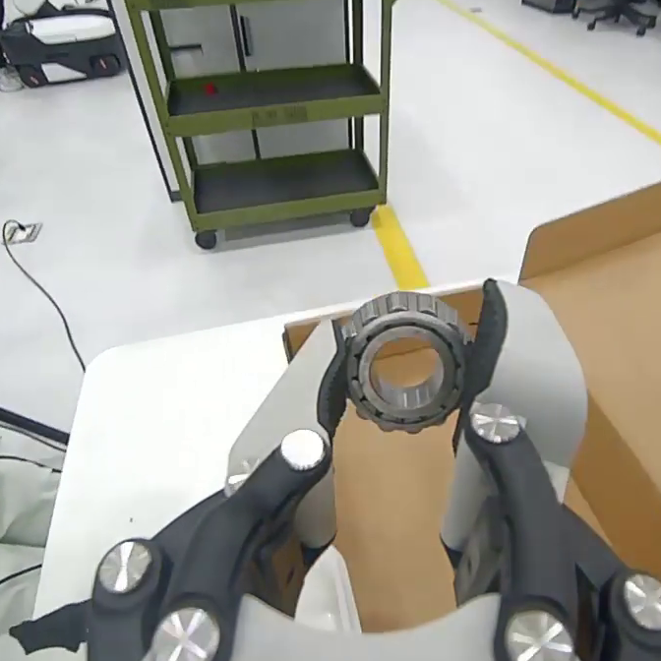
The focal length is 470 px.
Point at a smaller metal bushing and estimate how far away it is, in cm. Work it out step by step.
Location: (401, 314)
Edges: (399, 429), (410, 292)
Apparent size = √((410 − 399)² + (429 − 292)²) = 137 px
True size ≈ 3.8 cm
Distance = focal length × true size ÷ apparent size = 470 × 3.8 ÷ 137 = 13.0 cm
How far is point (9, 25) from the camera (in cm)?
226.5
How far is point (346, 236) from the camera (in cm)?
151.5
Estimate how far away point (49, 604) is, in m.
0.33
